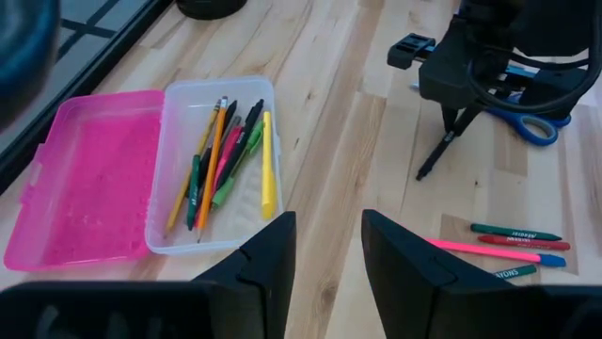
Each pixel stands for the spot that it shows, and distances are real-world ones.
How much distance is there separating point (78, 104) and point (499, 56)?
0.474 meters

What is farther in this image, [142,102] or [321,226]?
[142,102]

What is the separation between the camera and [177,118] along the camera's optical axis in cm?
38.2

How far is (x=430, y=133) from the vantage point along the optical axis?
15.05 inches

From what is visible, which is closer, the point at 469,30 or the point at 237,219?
the point at 469,30

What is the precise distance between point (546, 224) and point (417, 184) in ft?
0.454

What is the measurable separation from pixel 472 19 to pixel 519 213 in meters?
0.208

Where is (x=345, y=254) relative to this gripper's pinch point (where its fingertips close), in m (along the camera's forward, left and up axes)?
(0.201, -0.033, -0.065)

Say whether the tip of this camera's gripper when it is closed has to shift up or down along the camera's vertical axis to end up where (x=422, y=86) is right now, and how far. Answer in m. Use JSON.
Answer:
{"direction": "up", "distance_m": 0.099}

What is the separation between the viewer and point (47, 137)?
350 millimetres

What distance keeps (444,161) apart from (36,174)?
18.23 inches

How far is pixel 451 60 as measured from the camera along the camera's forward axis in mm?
270

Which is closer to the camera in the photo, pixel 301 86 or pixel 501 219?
pixel 501 219

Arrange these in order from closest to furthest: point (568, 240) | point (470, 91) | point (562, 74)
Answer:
point (470, 91) → point (562, 74) → point (568, 240)

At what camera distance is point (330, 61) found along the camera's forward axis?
449mm

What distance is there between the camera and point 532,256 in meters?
0.298

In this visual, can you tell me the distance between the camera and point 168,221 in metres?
0.318

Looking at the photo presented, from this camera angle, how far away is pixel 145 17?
19.42 inches

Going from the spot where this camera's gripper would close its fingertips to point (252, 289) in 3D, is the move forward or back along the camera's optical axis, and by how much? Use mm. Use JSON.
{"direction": "back", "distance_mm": 55}

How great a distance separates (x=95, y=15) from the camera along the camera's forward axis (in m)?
1.933

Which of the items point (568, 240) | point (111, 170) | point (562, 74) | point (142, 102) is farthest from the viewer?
point (142, 102)

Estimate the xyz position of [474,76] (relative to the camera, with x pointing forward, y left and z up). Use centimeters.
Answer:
(26.2, -14.9, 8.3)

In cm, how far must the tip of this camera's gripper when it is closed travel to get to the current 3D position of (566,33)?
22.4

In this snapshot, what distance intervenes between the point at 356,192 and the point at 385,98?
0.149m

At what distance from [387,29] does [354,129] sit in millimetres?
209

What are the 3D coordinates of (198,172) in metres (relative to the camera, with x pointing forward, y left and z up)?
(0.340, 0.117, 0.000)

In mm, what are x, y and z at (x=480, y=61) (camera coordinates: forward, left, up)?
(265, -155, 97)
